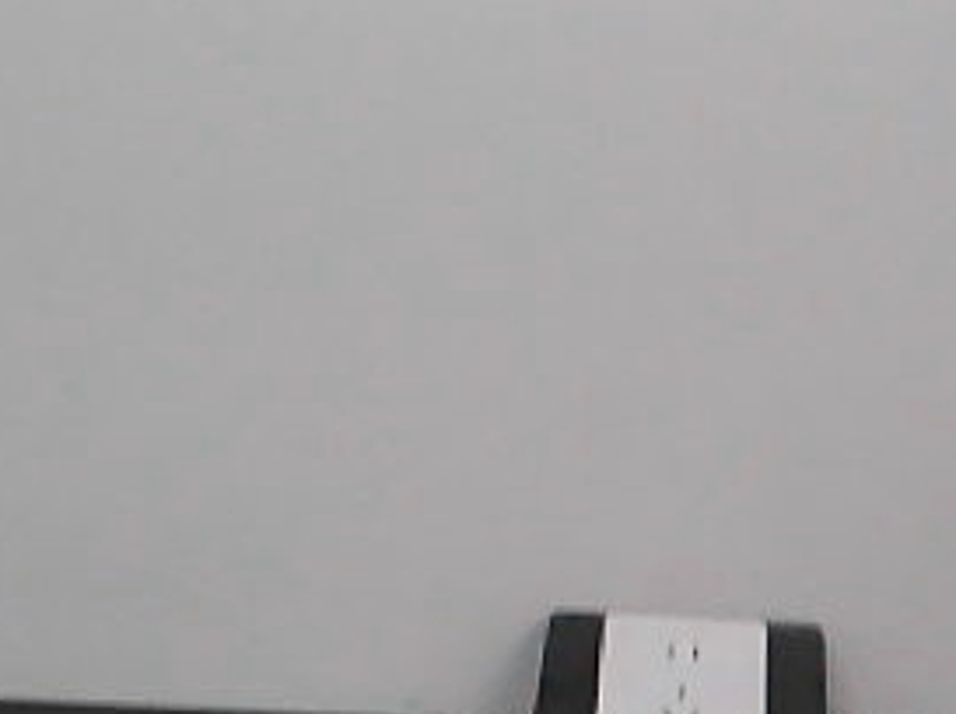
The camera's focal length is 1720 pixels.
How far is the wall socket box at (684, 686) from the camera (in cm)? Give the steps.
Real span ≈ 8.4 cm
Endpoints: (601, 682), (766, 691)
Span in pixels = sqrt((766 - 601)^2 + (691 - 682)^2) = 165 px
Distance = focal length * real span / span in pixels = 1720 * 8.4 / 165 = 87.6 cm
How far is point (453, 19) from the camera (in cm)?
85.7
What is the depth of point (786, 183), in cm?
87.3
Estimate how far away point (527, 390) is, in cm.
90.0
